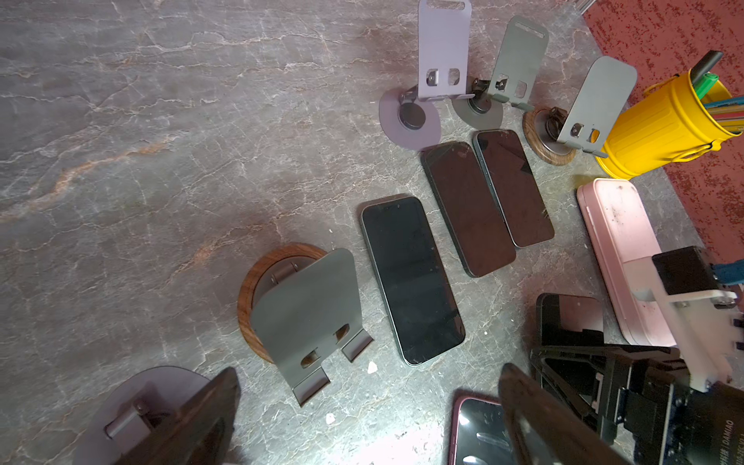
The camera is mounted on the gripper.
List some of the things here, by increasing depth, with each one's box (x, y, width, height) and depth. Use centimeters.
- gray metal phone stand: [249, 248, 124, 158]; 15.6 cm
- gray metal phone stand: [73, 367, 136, 98]; 16.6 cm
- red smartphone: [448, 394, 68, 71]; 23.2 cm
- black smartphone: [361, 196, 104, 170]; 24.8 cm
- black smartphone: [536, 293, 68, 53]; 26.5 cm
- black smartphone: [421, 142, 95, 135]; 29.7 cm
- gray metal phone stand: [452, 16, 97, 114]; 29.9 cm
- gray metal phone stand: [379, 0, 93, 150]; 31.4 cm
- yellow bucket pen holder: [596, 72, 145, 107]; 33.1 cm
- pink pencil case: [577, 179, 98, 167]; 33.4 cm
- black smartphone: [473, 129, 82, 119]; 33.6 cm
- gray metal phone stand: [523, 56, 114, 109]; 37.6 cm

